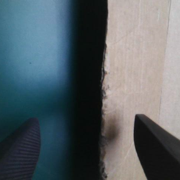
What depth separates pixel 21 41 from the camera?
0.419 feet

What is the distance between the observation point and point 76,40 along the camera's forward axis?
0.146 meters

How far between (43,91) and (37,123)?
0.034 m

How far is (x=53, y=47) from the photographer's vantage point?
0.139 m

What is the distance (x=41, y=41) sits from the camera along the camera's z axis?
134 millimetres

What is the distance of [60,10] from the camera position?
13.7 centimetres

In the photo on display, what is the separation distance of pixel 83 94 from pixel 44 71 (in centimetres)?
3.8

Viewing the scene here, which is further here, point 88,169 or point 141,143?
point 88,169

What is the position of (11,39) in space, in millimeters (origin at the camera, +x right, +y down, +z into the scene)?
(-54, -35, 125)

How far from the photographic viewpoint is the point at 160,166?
86 mm

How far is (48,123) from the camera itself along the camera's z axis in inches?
5.83

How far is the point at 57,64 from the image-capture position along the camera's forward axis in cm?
14.3

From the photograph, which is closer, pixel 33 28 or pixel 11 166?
pixel 11 166

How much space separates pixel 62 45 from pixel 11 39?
3.6 cm

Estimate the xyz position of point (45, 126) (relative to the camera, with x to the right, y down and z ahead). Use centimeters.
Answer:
(-3.5, 2.9, 14.7)

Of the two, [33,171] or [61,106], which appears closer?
[33,171]

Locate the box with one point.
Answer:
(135, 56)
